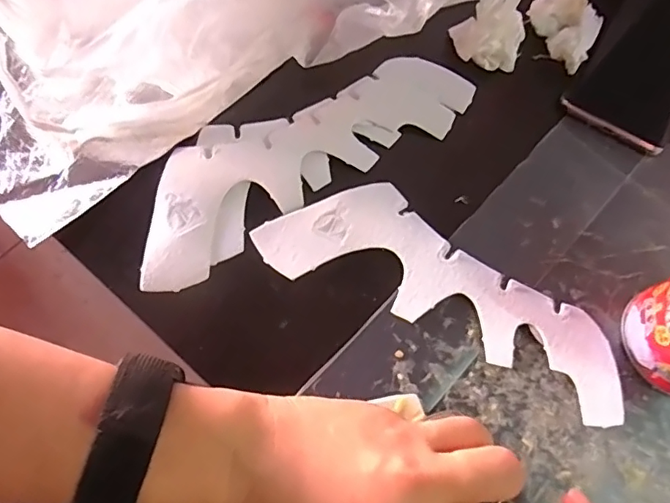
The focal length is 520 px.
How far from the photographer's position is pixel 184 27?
307 millimetres

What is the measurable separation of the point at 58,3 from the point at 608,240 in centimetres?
36.5

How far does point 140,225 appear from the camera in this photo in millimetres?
295

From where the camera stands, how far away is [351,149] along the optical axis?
33.2cm

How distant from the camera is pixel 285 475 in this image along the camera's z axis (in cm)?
20.1

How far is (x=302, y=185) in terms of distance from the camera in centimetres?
32.0

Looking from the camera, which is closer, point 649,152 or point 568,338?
point 568,338

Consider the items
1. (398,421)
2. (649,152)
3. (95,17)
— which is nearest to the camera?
(398,421)

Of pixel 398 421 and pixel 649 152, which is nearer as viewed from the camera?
pixel 398 421

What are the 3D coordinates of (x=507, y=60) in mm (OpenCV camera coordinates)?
(118, -131, 366)

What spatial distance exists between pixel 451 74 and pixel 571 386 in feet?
0.687

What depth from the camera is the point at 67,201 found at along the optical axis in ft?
0.975

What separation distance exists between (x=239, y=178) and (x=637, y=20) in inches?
23.66

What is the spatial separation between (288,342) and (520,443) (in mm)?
133

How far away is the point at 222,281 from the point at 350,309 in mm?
75

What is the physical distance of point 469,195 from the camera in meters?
0.334

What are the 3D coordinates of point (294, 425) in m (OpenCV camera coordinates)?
(-0.017, 0.072, 0.213)

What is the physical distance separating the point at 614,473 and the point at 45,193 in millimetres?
350

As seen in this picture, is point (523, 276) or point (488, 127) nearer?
point (523, 276)

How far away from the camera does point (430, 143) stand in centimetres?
34.6

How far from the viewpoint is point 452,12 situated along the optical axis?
14.77 inches

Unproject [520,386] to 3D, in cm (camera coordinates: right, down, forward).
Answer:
(10.0, 7.3, 29.1)

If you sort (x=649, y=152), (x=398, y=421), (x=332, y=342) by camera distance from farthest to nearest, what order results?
(x=649, y=152) → (x=332, y=342) → (x=398, y=421)
